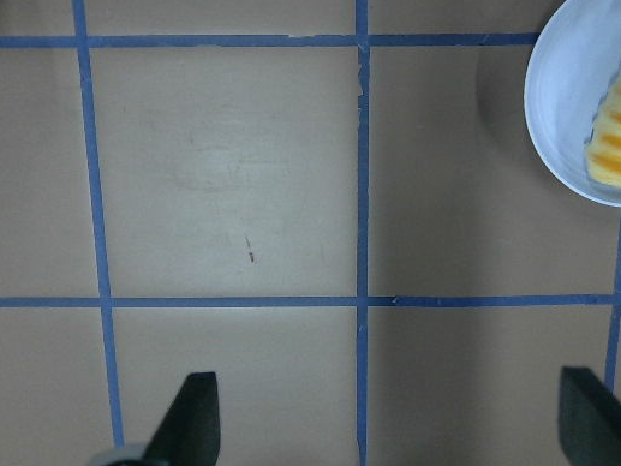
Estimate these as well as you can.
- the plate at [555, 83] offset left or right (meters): right: 0.171
